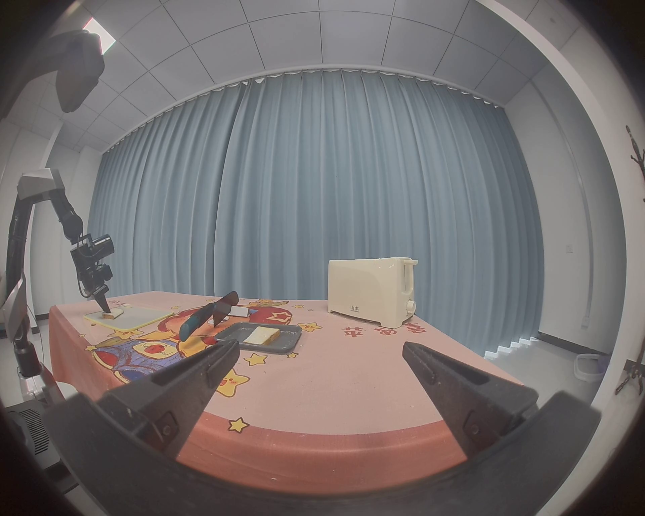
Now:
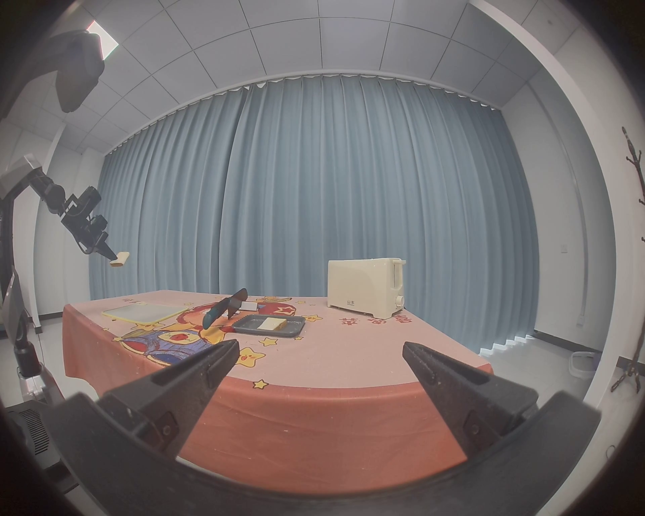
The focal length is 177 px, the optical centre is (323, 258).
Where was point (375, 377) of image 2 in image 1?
[392, 415]
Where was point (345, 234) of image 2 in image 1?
[346, 233]
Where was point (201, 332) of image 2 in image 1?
[179, 343]
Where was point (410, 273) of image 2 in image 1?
[414, 274]
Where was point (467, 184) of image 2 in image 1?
[472, 182]
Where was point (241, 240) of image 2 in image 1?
[237, 239]
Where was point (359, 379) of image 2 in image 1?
[370, 418]
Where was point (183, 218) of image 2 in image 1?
[178, 217]
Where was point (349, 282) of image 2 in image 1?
[353, 285]
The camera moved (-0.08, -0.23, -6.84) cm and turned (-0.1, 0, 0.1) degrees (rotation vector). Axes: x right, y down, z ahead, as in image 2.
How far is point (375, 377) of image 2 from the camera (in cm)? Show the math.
Match in image 1: (392, 415)
Lens distortion: too large to triangulate
Estimated depth ≈ 19.9 cm
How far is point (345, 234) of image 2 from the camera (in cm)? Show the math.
Match in image 1: (346, 233)
Lens distortion: small
Corrected for the turn = (346, 233) rotated by (0.1, 0, -0.1) degrees = (346, 233)
Shift in x = 346 - 345 = 1 px, too small to triangulate
Estimated depth ≈ 125.7 cm
